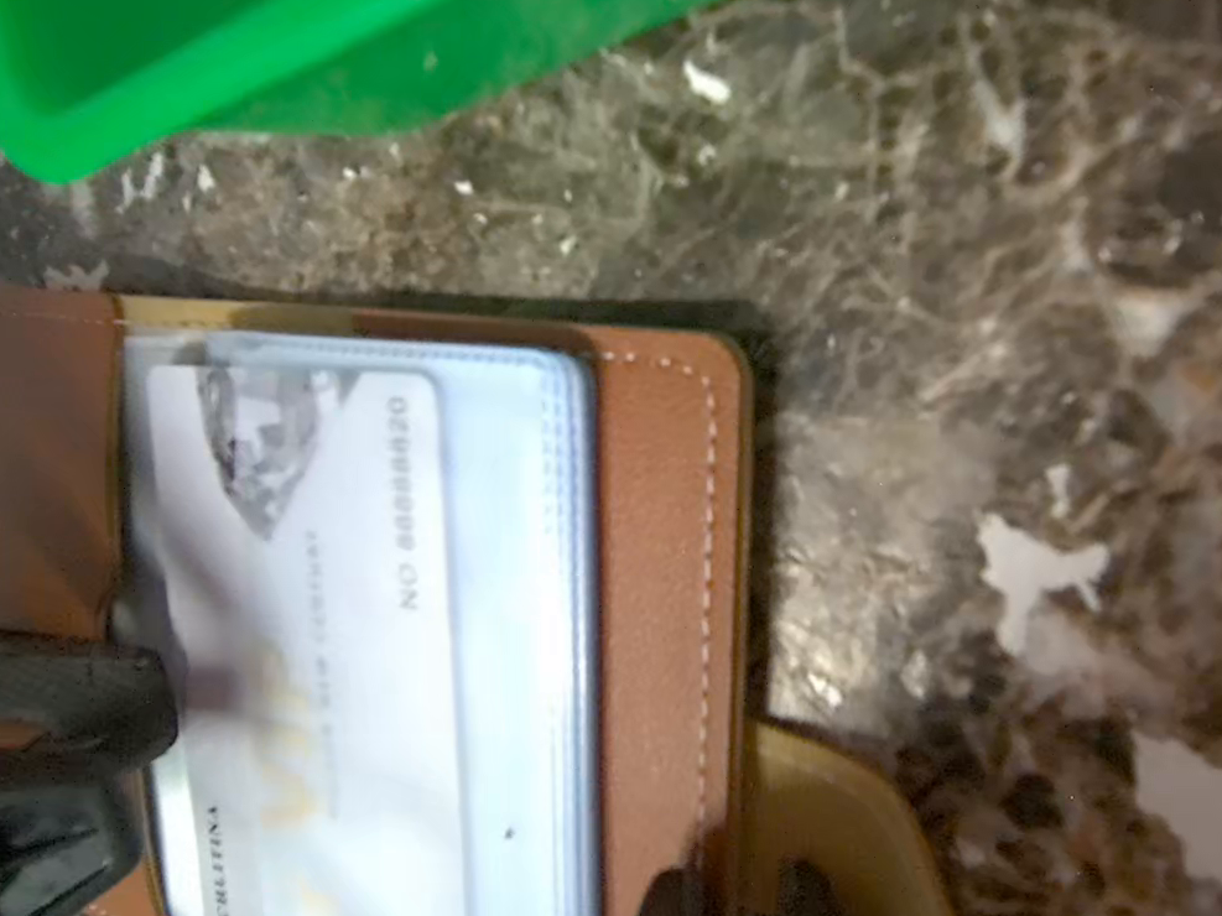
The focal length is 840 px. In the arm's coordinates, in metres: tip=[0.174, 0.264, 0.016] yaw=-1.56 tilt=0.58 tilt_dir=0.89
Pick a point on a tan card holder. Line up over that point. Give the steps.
Tan card holder: pixel (15, 348)
Where the gripper would land: (723, 908)
Offset right in the image ≈ -0.127 m
Offset up in the image ≈ 0.059 m
Image right, in the arm's axes = (cos(yaw), sin(yaw)) = (cos(-1.56), sin(-1.56)) = (0.011, -1.000)
Image up, in the arm's axes = (-sin(yaw), cos(yaw)) = (1.000, 0.011)
Move = offset right × image right + offset up × image up = -0.127 × (0.011, -1.000) + 0.059 × (1.000, 0.011) = (0.058, 0.128) m
Target = tip + move = (0.174, 0.264) + (0.058, 0.128) = (0.232, 0.392) m
Distance to move = √(0.058² + 0.128²) = 0.141 m
Lined up already (within 0.02 m)? 0.141 ≥ 0.02, so no
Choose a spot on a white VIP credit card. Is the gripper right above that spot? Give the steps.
White VIP credit card: pixel (362, 487)
Where the gripper would land: (723, 908)
Offset right in the image ≈ -0.047 m
Offset up in the image ≈ 0.044 m
Image right, in the arm's axes = (cos(yaw), sin(yaw)) = (cos(-1.56), sin(-1.56)) = (0.011, -1.000)
Image up, in the arm's axes = (-sin(yaw), cos(yaw)) = (1.000, 0.011)
Move = offset right × image right + offset up × image up = -0.047 × (0.011, -1.000) + 0.044 × (1.000, 0.011) = (0.043, 0.047) m
Target = tip + move = (0.174, 0.264) + (0.043, 0.047) = (0.217, 0.311) m
Distance to move = √(0.043² + 0.047²) = 0.064 m
Lined up (within 0.02 m)? 0.064 ≥ 0.02, so no
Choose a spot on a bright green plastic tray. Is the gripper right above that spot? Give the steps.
Bright green plastic tray: pixel (155, 8)
Where the gripper would land: (723, 908)
Offset right in the image ≈ -0.055 m
Offset up in the image ≈ 0.093 m
Image right, in the arm's axes = (cos(yaw), sin(yaw)) = (cos(-1.56), sin(-1.56)) = (0.011, -1.000)
Image up, in the arm's axes = (-sin(yaw), cos(yaw)) = (1.000, 0.011)
Move = offset right × image right + offset up × image up = -0.055 × (0.011, -1.000) + 0.093 × (1.000, 0.011) = (0.092, 0.056) m
Target = tip + move = (0.174, 0.264) + (0.092, 0.056) = (0.266, 0.320) m
Distance to move = √(0.092² + 0.056²) = 0.108 m
Lined up (within 0.02 m)? 0.108 ≥ 0.02, so no
